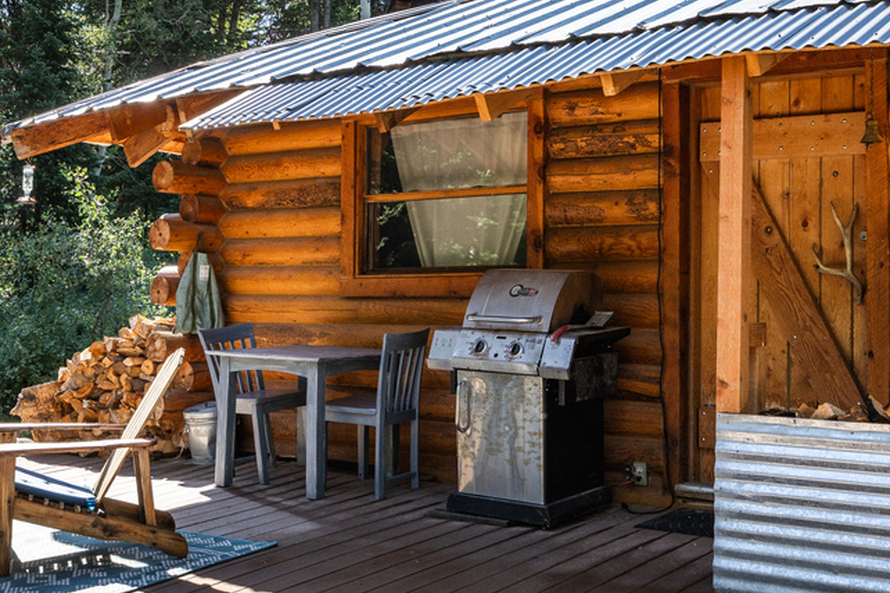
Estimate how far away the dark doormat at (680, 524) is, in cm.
500.4
